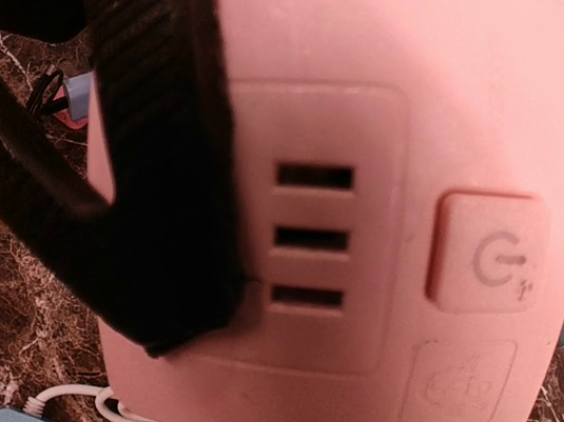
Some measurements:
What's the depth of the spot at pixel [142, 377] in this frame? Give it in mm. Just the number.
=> 42
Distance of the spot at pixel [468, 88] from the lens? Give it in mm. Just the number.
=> 30
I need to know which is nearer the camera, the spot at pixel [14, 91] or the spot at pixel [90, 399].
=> spot at pixel [90, 399]
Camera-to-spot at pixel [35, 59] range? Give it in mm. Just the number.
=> 349
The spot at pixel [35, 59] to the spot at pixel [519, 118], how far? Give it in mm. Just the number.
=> 493
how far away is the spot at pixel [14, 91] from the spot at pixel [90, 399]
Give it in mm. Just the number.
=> 332
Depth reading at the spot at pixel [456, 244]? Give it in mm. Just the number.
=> 32
